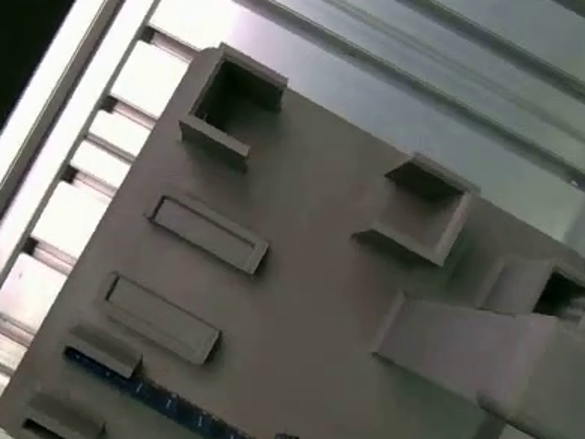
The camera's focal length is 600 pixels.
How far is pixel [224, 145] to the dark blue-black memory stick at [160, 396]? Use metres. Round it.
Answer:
0.12
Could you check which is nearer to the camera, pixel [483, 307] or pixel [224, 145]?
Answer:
pixel [224, 145]
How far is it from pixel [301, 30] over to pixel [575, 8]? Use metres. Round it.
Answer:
0.14
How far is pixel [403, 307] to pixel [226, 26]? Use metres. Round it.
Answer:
0.16
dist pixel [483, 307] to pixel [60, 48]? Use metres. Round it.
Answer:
0.24
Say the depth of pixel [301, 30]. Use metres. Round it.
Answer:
0.30
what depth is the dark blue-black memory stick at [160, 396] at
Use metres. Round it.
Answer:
0.26
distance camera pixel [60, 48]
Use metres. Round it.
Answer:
0.28
